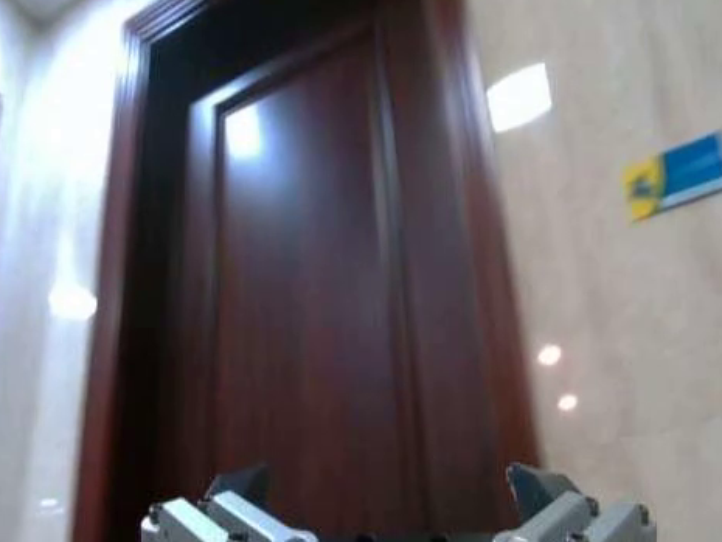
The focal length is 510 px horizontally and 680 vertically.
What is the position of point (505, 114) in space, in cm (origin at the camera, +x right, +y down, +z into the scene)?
(21.4, -17.3, 75.7)

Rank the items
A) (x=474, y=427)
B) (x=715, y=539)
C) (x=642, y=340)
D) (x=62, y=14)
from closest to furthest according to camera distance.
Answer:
1. (x=715, y=539)
2. (x=642, y=340)
3. (x=474, y=427)
4. (x=62, y=14)

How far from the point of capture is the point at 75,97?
1231mm

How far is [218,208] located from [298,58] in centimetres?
29.7

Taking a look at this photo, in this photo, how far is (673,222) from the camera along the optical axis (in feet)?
2.013

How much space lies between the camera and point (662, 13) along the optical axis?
70.1 cm

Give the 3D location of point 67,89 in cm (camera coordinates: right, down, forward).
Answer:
(-71.8, -33.2, 125.3)

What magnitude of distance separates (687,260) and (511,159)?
245mm

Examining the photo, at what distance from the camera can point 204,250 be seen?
3.430 feet

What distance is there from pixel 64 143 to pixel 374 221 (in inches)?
31.20

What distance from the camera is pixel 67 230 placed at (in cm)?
109.4

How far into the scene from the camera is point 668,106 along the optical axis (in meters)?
0.659

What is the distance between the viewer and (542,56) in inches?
29.84

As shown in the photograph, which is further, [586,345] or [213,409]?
[213,409]

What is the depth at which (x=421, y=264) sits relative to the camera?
83.0cm

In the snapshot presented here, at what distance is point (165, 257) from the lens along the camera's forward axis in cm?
107.6

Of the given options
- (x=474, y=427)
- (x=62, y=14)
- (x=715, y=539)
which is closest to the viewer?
(x=715, y=539)

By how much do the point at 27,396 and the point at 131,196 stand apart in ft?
1.210

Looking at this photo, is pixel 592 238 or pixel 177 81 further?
pixel 177 81

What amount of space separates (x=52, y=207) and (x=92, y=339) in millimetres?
352

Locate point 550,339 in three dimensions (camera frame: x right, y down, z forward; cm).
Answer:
(23.9, 6.5, 63.1)

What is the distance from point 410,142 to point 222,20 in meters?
0.512

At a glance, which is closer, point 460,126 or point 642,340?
point 642,340
